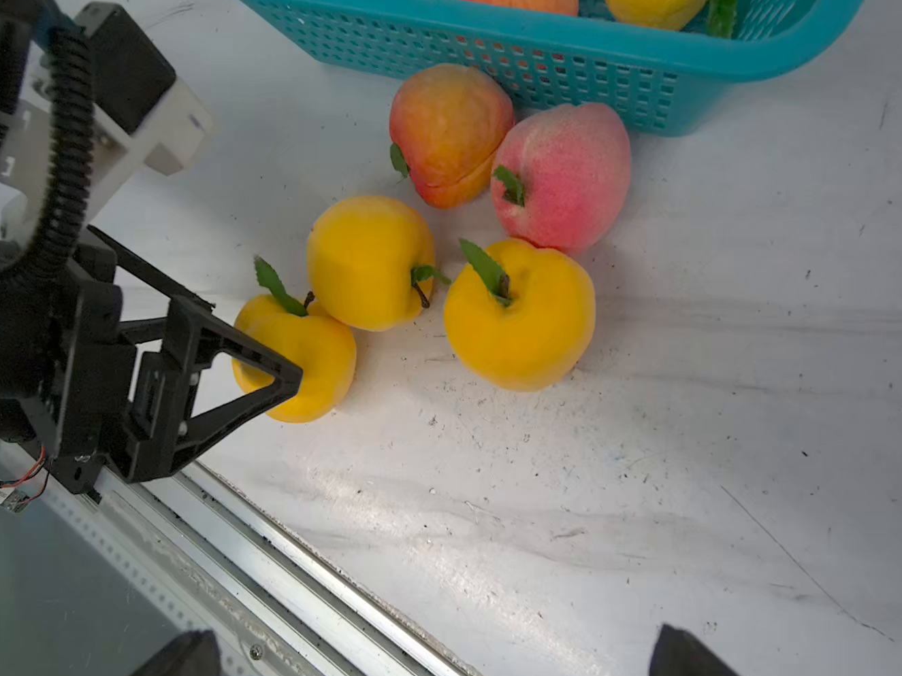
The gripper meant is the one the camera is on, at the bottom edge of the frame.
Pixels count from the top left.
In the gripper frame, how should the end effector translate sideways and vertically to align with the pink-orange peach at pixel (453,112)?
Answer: The gripper should go 0.8cm to the right and 10.6cm up.
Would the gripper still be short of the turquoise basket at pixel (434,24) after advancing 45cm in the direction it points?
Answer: no
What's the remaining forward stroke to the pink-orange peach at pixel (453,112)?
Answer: About 22.7cm along the axis.
